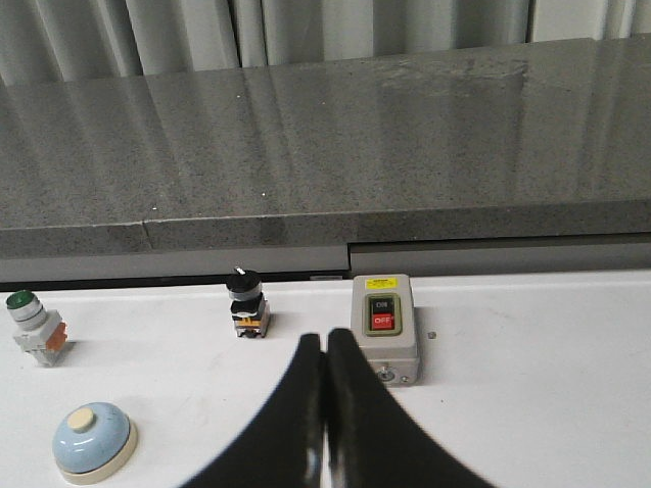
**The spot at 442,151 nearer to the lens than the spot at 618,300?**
No

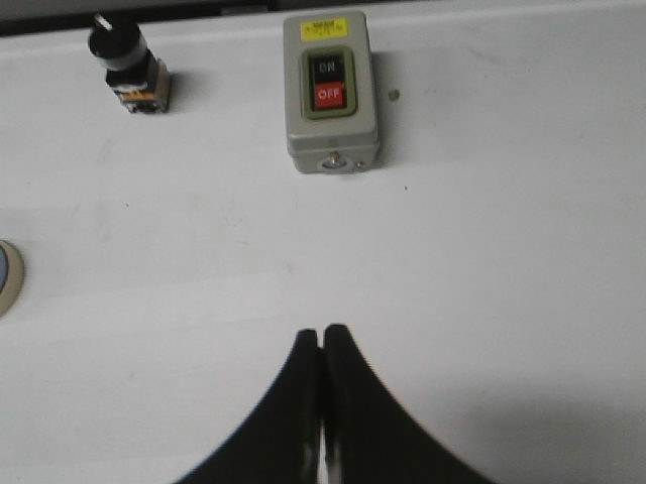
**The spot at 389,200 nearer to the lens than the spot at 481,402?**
No

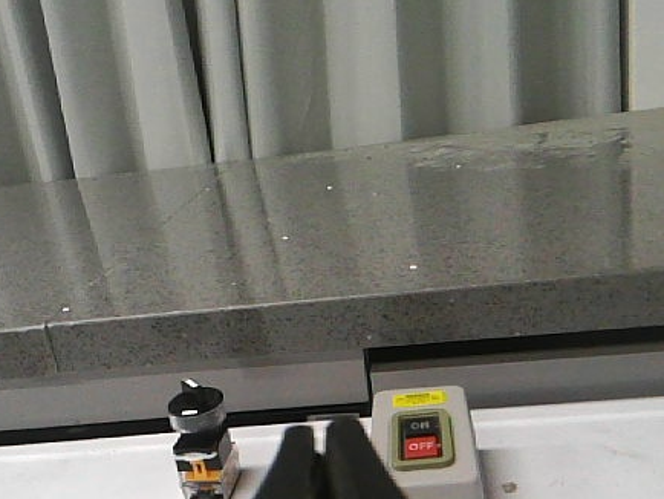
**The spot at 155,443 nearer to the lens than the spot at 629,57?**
Yes

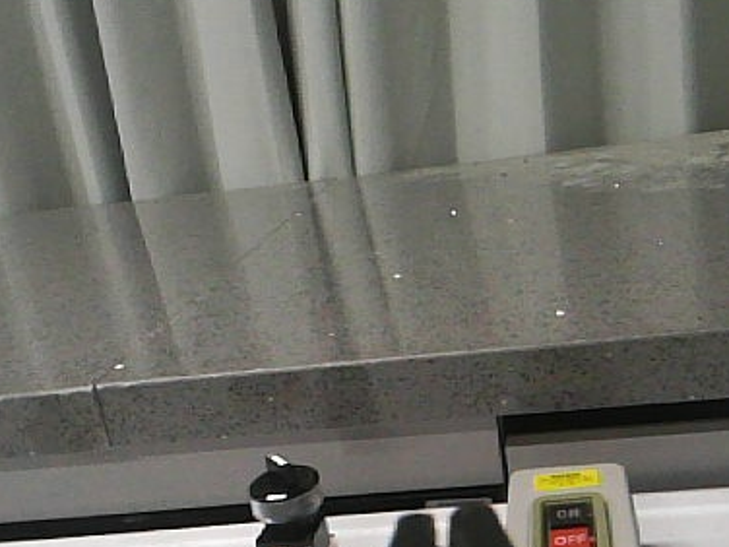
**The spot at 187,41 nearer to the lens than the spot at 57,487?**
No

